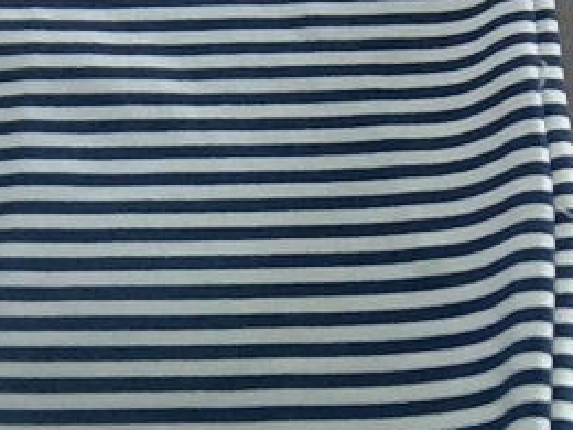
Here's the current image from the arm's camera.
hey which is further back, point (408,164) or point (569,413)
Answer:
point (408,164)
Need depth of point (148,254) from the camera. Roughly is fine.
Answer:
approximately 9 inches
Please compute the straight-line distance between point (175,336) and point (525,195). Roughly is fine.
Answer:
approximately 3 inches
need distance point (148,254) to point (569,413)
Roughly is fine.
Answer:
approximately 4 inches
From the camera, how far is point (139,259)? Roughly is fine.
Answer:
approximately 9 inches
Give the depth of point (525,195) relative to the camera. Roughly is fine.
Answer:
approximately 8 inches
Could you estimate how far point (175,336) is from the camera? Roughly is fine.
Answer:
approximately 8 inches
